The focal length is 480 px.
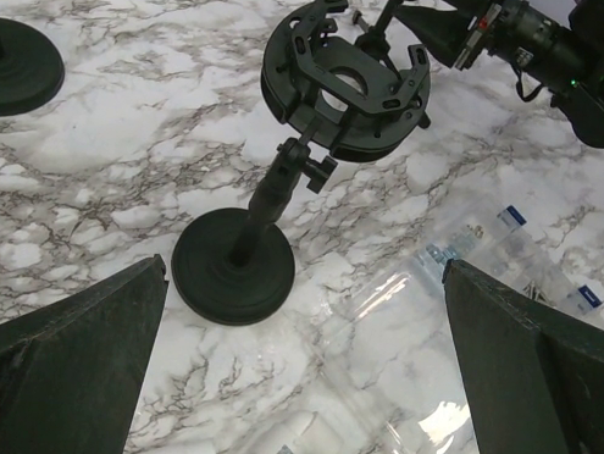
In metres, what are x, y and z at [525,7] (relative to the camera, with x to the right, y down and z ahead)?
(0.215, -0.211, 0.440)

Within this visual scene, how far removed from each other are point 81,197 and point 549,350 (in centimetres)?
42.1

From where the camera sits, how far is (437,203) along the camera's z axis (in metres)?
0.552

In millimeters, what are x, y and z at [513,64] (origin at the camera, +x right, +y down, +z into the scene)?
(218, -168, 476)

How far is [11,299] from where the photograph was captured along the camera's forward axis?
1.228 ft

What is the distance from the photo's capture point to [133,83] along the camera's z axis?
0.496m

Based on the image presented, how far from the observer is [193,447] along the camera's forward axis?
0.347 metres

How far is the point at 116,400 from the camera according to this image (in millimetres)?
119

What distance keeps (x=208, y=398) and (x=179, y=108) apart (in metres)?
0.289

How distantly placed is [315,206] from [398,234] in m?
0.096

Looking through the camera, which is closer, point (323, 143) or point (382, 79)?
point (323, 143)

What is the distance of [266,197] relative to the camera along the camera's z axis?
0.318 m

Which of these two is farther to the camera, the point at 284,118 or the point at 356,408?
the point at 356,408

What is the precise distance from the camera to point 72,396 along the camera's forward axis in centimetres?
9.9

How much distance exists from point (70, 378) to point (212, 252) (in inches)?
12.89

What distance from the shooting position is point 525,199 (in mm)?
602

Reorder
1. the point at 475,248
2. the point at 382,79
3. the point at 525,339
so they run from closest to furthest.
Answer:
1. the point at 525,339
2. the point at 382,79
3. the point at 475,248

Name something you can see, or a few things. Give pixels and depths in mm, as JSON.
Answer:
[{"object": "empty shock-mount stand", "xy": [345, 90], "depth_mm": 270}]
